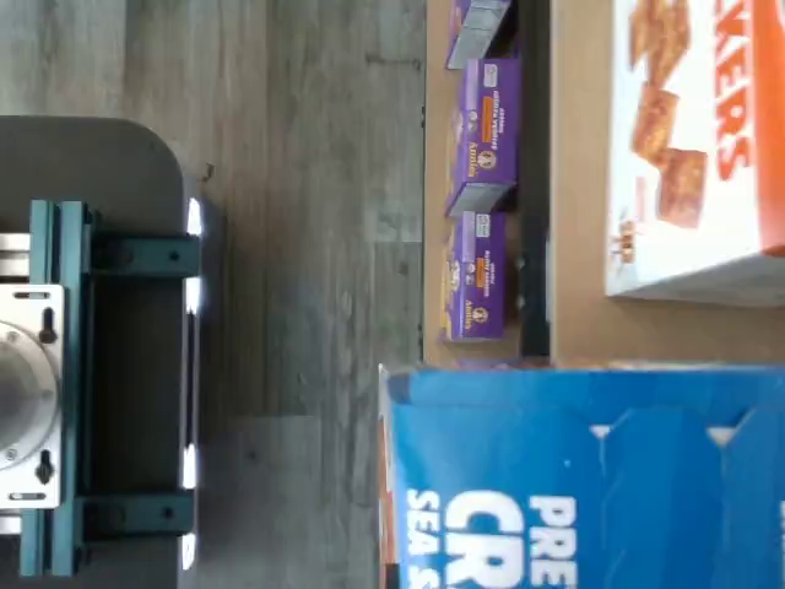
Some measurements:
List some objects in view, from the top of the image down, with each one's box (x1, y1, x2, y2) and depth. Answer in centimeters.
- purple box: [446, 59, 521, 216]; 79.7 cm
- purple box: [443, 212, 505, 341]; 78.9 cm

